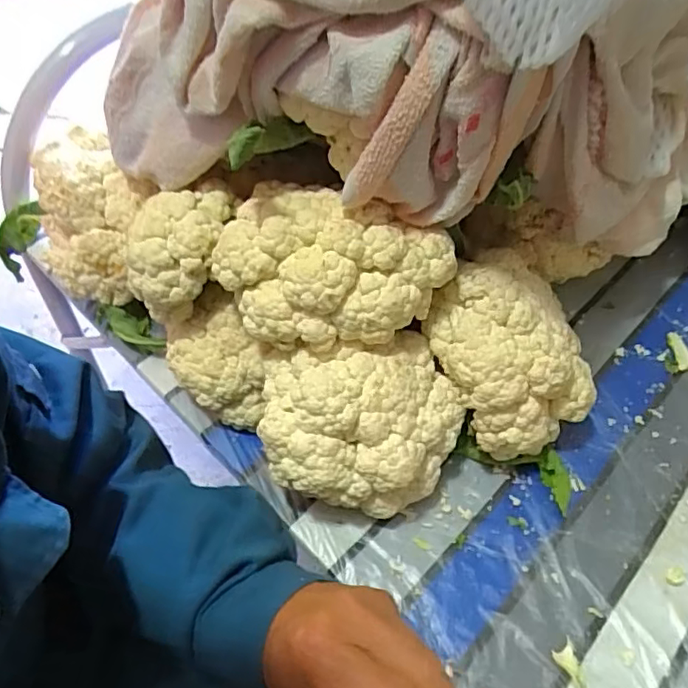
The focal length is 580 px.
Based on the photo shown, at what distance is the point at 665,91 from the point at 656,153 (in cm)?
4.7

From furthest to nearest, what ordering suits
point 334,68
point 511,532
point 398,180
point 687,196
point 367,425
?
point 687,196 > point 511,532 > point 367,425 > point 398,180 > point 334,68

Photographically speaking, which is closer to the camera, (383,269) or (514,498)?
(383,269)

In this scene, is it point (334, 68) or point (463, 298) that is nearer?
point (334, 68)

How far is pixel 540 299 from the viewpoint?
469mm

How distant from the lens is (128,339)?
1.827ft

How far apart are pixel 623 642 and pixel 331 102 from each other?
432 millimetres

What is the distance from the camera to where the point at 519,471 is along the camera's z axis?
0.51 m

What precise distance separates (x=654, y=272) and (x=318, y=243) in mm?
472

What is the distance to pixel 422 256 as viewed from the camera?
41.3 cm

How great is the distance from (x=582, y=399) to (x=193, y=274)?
1.064ft

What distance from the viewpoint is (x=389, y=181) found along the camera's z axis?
0.38 metres

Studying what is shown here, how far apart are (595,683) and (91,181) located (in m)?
0.58

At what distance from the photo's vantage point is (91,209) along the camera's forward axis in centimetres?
52.6

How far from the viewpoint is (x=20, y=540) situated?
26.5cm

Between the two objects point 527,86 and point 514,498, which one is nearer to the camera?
point 527,86

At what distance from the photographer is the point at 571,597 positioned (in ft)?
1.48

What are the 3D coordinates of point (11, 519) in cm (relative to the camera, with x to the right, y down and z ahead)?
(-15.2, 8.0, 26.5)

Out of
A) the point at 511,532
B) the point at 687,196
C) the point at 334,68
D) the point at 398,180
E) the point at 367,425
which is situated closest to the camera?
the point at 334,68

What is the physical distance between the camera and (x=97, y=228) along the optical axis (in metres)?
0.53

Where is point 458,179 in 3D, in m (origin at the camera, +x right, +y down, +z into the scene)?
(0.076, -0.109, 0.385)

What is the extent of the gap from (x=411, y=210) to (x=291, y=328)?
4.66 inches

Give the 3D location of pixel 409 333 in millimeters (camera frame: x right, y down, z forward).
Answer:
(53, -9, 467)
